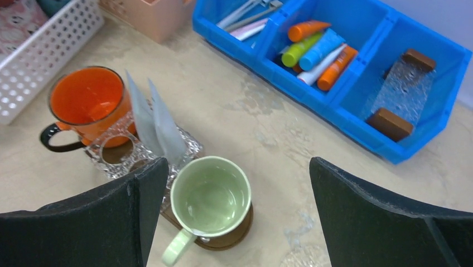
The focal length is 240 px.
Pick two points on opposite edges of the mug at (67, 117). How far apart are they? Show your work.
Physical size ≈ 12.0 cm
Opposite edges: (40, 140), (118, 75)
Size in pixels = sqrt((118 - 40)^2 + (140 - 75)^2) = 102 px
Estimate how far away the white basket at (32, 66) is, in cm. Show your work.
Physical size ≈ 7.5 cm
Opposite edges: (26, 41), (58, 72)
Size in pixels = sqrt((58 - 26)^2 + (72 - 41)^2) = 45 px
Distance = focal length * physical size / size in pixels = 240 * 7.5 / 45 = 40.0 cm
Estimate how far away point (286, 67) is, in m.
0.479
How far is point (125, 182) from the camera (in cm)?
9.9
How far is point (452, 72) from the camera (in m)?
0.417
